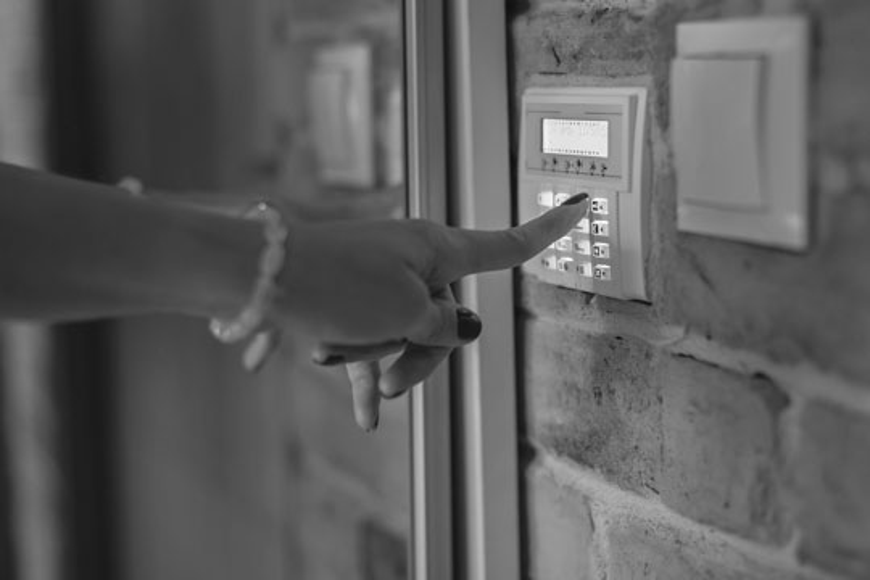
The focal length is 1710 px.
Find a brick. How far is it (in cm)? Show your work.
Pixel: (661, 424)
Endpoints: (526, 356), (783, 492)
Span in pixels = √((783 - 526)² + (492 - 356)²) = 291 px
True span ≈ 14.8 cm
Distance from the camera = focal length · true span / span in pixels = 1710 · 14.8 / 291 = 87.0 cm
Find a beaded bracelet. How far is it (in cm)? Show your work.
Pixel: (261, 282)
Endpoints: (236, 342), (279, 213)
Span in pixels = √((279 - 236)² + (342 - 213)²) = 136 px
True span ≈ 6.0 cm
Distance from the camera = focal length · true span / span in pixels = 1710 · 6.0 / 136 = 75.4 cm
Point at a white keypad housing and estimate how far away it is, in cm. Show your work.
Pixel: (593, 176)
Endpoints: (575, 89), (603, 294)
Span in pixels = √((603 - 575)² + (294 - 89)²) = 207 px
True span ≈ 10.7 cm
Distance from the camera = focal length · true span / span in pixels = 1710 · 10.7 / 207 = 88.4 cm
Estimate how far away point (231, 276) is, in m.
0.753
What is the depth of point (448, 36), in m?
0.977
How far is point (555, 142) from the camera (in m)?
0.919
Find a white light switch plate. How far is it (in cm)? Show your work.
Pixel: (741, 129)
Endpoints: (737, 20), (746, 240)
Span in pixels = √((746 - 737)² + (240 - 20)²) = 220 px
True span ≈ 10.0 cm
Distance from the camera = focal length · true span / span in pixels = 1710 · 10.0 / 220 = 77.7 cm
